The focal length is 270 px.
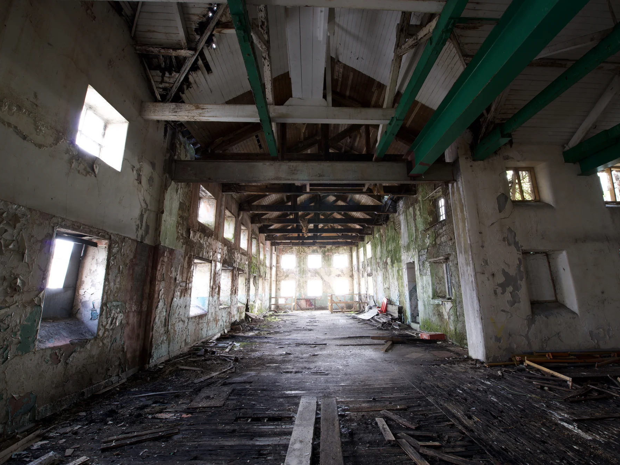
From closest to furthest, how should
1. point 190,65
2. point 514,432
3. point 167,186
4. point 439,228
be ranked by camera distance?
1. point 514,432
2. point 190,65
3. point 167,186
4. point 439,228

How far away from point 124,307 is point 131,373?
3.51 feet

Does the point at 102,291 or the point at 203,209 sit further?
the point at 203,209

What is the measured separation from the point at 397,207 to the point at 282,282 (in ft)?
39.9

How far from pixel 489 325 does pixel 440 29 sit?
4.48m

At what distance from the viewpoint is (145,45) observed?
4.24 meters

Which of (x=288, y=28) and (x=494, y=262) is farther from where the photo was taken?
(x=494, y=262)

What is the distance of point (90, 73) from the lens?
3464mm

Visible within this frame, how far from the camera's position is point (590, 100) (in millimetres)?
4788

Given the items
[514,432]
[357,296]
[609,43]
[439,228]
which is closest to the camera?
[514,432]

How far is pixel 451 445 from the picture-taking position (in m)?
2.26

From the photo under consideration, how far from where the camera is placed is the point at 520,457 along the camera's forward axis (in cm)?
206

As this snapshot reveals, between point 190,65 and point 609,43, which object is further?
point 190,65

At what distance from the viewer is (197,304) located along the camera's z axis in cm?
719

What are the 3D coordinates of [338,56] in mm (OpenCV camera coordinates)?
(593, -3538, 5462)

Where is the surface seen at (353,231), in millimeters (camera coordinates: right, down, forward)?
(2471, -64, 15194)

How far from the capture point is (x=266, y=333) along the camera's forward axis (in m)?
8.80

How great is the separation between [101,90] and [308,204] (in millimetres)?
7028

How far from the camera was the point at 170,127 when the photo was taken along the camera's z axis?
5404 millimetres

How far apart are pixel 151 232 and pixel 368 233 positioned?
12.0 meters

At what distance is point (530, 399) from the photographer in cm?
307

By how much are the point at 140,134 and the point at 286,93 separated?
3.38m

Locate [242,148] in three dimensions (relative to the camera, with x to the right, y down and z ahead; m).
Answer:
(-1.89, -2.38, 7.86)
